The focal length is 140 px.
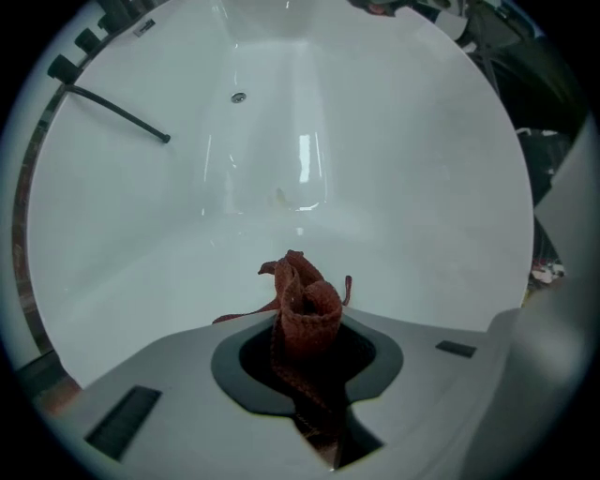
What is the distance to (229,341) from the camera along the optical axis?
2.26 inches

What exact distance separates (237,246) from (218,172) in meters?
0.298

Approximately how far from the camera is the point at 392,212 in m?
0.333

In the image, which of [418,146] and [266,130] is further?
[266,130]

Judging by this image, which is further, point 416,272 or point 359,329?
point 416,272

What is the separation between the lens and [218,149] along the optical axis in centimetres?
39.8

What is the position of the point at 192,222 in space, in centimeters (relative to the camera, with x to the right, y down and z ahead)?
(-30.3, -4.5, 33.4)

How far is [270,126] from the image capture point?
420 millimetres

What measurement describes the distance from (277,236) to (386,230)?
0.894 feet

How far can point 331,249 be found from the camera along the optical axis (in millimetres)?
319

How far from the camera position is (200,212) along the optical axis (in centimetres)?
36.3

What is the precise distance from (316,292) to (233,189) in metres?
0.443

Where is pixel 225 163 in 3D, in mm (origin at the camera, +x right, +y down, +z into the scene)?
(-257, -253, 409)

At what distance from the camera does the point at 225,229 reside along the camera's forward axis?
1.100 feet

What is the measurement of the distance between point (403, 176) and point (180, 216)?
61.5 cm

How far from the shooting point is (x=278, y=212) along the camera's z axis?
0.416m

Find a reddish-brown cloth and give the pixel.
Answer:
(305, 310)

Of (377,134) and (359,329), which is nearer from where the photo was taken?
(359,329)
